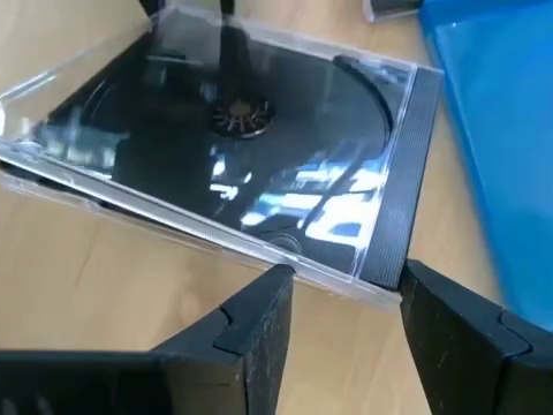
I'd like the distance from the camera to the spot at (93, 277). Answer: It's roughly 7.6 in from the lens.
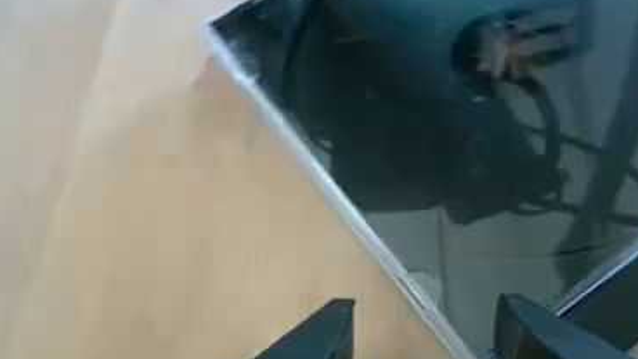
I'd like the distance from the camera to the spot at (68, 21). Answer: It's roughly 7.8 in from the lens.
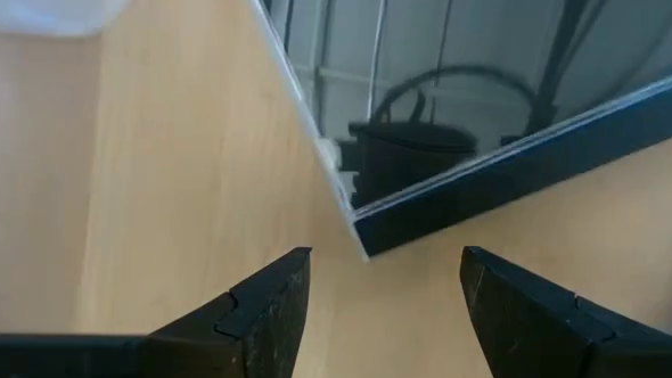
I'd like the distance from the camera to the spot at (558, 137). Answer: It's roughly 4.5 in from the lens.
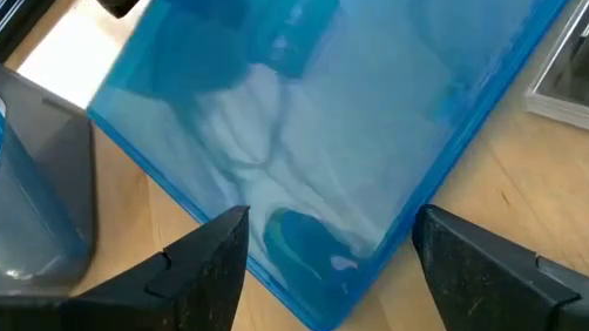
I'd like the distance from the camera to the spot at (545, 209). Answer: It's roughly 3.4 in from the lens.
